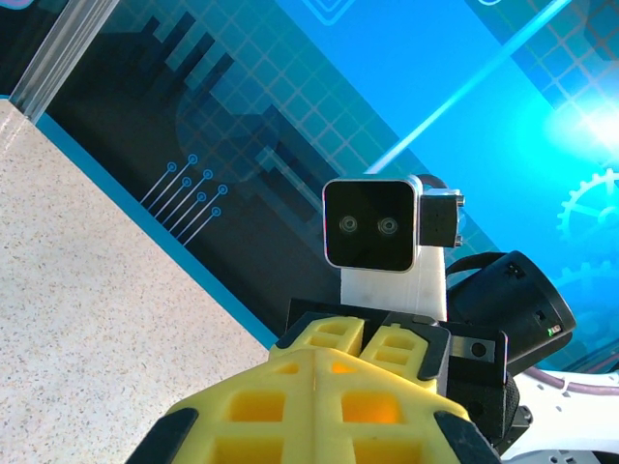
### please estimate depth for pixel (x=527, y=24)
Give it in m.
It's roughly 0.529 m from the lens.

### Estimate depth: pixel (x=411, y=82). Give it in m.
It's 0.575 m away.

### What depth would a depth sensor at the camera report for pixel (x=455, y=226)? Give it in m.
Roughly 0.161 m from the viewpoint.

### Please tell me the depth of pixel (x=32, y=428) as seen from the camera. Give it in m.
Somewhere near 0.331 m.

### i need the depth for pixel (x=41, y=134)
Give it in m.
Roughly 0.605 m.

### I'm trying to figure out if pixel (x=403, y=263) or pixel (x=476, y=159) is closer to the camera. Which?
Pixel (x=403, y=263) is in front.

